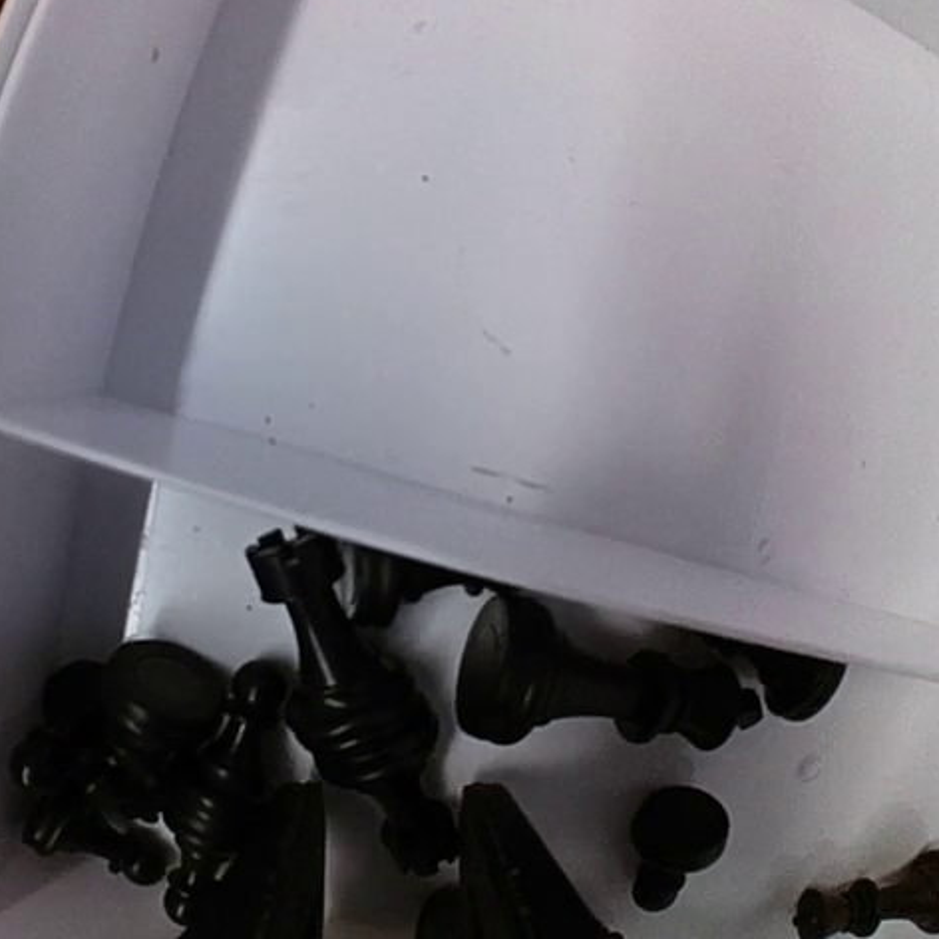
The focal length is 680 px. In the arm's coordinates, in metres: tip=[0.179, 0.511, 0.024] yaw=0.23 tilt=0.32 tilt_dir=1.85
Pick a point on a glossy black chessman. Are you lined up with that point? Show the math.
Glossy black chessman: at (357, 711)
Going straight down, the gripper lands at: (392, 818)
Gap right in the image ≈ -0.004 m
Gap up in the image ≈ 0.022 m
Image right, in the arm's axes = (cos(yaw), sin(yaw)) = (cos(0.23), sin(0.23)) = (0.974, 0.228)
Image up, in the arm's axes = (-sin(yaw), cos(yaw)) = (-0.228, 0.974)
Move = gap right × image right + gap up × image up = -0.004 × (0.974, 0.228) + 0.022 × (-0.228, 0.974) = (-0.009, 0.021) m
Goal = tip + move = (0.179, 0.511) + (-0.009, 0.021) = (0.170, 0.532) m
Distance to move = √((-0.009)² + 0.021²) = 0.023 m
Lined up (within 0.02 m)? 0.023 ≥ 0.02, so no
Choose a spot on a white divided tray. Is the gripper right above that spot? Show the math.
White divided tray: at (585, 293)
Going straight down, the gripper lands at: (392, 818)
Gap right in the image ≈ 0.027 m
Gap up in the image ≈ 0.076 m
Image right, in the arm's axes = (cos(yaw), sin(yaw)) = (cos(0.23), sin(0.23)) = (0.974, 0.228)
Image up, in the arm's axes = (-sin(yaw), cos(yaw)) = (-0.228, 0.974)
Move = gap right × image right + gap up × image up = 0.027 × (0.974, 0.228) + 0.076 × (-0.228, 0.974) = (0.009, 0.080) m
Goal = tip + move = (0.179, 0.511) + (0.009, 0.080) = (0.188, 0.591) m
Distance to move = √(0.009² + 0.080²) = 0.081 m
Lined up (within 0.02 m)? 0.081 ≥ 0.02, so no
